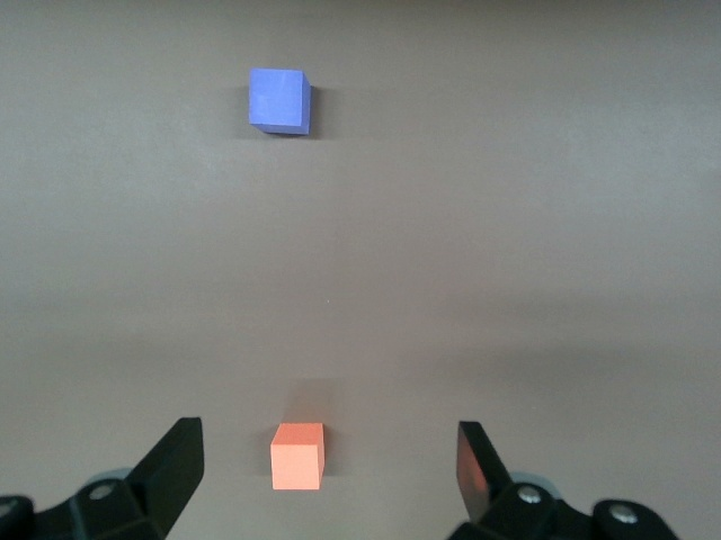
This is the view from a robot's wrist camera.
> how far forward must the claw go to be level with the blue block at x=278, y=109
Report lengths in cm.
35.0 centimetres.
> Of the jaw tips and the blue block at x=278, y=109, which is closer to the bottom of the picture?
The jaw tips.
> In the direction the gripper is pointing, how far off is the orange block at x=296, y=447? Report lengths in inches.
14.6 inches.
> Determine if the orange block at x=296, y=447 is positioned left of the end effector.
Yes.
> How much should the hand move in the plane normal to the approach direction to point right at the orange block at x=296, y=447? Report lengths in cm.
Left by 7.1 centimetres / down by 21.0 centimetres.
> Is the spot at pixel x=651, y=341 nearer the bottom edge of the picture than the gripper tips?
No.
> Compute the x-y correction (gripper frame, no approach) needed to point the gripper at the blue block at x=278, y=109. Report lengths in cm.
Left by 8.1 centimetres / up by 20.3 centimetres.
